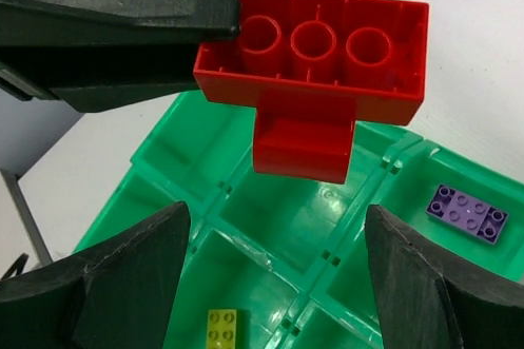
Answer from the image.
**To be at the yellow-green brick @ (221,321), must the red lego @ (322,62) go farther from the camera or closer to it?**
Farther

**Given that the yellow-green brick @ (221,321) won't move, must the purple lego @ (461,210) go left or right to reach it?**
Left

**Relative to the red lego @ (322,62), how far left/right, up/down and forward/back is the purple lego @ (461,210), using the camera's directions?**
14.4 centimeters to the right, 7.1 centimeters down, 25.3 centimeters forward

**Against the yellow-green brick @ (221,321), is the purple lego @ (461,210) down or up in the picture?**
Up

